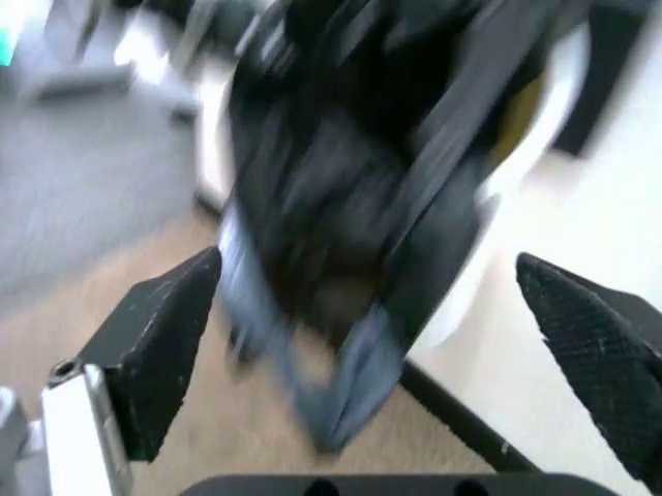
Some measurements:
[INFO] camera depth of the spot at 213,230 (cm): 81
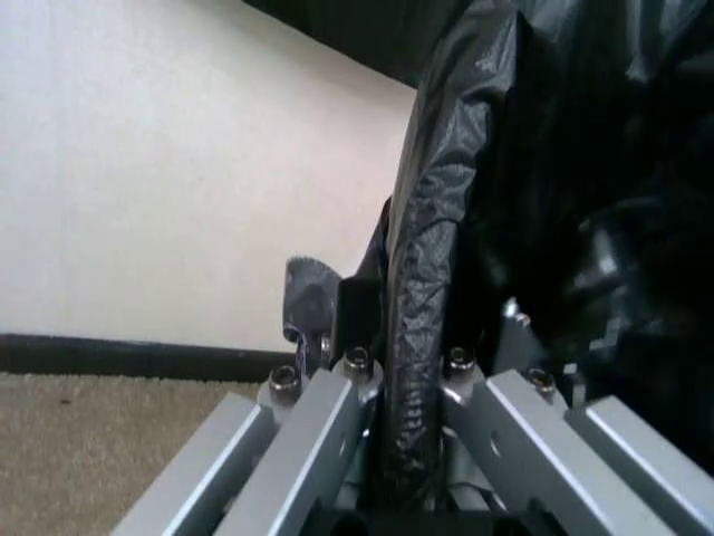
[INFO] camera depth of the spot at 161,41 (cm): 30
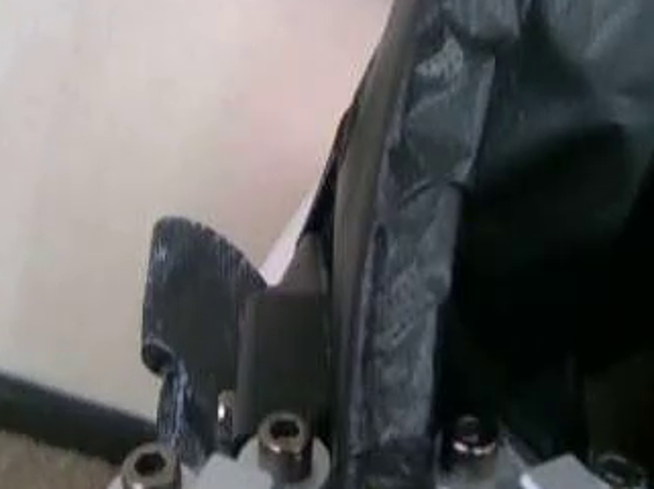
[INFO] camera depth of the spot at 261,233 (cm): 37
